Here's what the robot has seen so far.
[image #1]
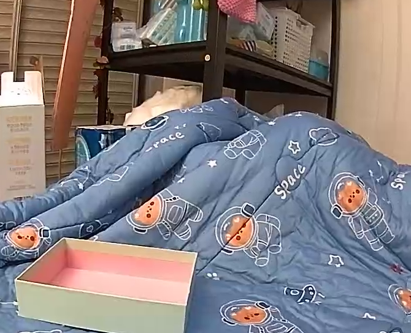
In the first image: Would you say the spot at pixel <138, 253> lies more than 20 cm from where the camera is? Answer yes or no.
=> yes
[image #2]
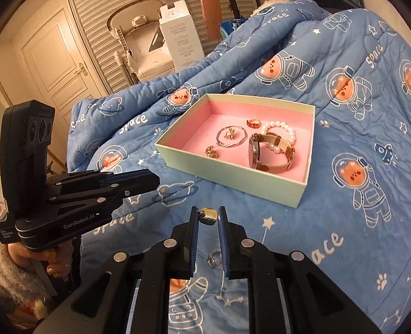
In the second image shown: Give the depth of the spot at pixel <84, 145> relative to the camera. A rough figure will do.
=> 31 cm
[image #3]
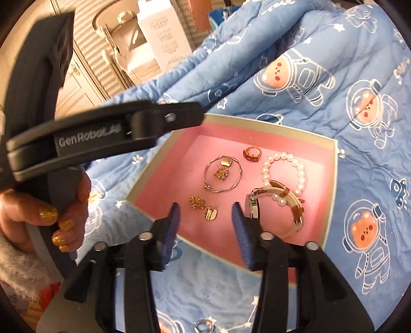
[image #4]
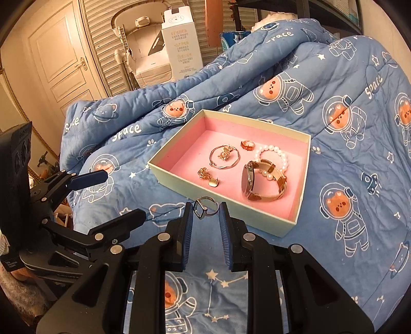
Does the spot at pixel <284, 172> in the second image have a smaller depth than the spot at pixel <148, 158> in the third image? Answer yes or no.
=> yes
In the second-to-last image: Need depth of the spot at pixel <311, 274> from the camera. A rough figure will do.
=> 4 cm
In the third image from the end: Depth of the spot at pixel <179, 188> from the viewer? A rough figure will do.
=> 22 cm
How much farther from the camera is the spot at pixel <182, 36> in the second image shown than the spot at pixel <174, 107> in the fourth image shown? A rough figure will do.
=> 12 cm
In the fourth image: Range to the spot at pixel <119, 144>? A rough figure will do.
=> 29 cm
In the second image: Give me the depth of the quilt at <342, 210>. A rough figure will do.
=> 14 cm
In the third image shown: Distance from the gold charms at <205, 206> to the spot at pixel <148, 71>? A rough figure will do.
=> 108 cm
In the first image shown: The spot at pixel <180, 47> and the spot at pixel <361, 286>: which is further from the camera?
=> the spot at pixel <180, 47>
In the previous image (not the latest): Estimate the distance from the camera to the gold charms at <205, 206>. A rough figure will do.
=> 18 cm
